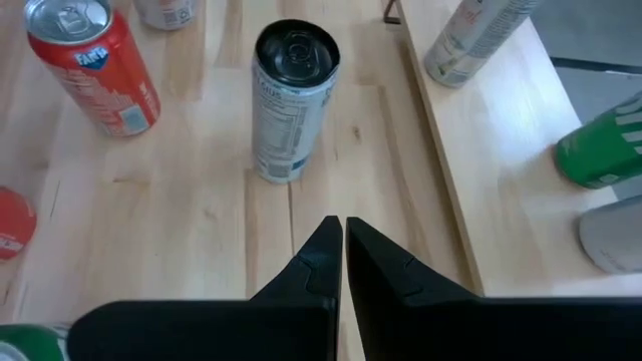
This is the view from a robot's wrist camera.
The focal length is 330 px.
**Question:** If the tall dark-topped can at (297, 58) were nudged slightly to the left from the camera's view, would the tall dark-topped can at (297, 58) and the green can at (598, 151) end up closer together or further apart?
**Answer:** further apart

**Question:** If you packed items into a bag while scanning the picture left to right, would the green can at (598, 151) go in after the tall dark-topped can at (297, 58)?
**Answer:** yes

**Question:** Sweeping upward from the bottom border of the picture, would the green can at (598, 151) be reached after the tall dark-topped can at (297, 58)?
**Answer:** no

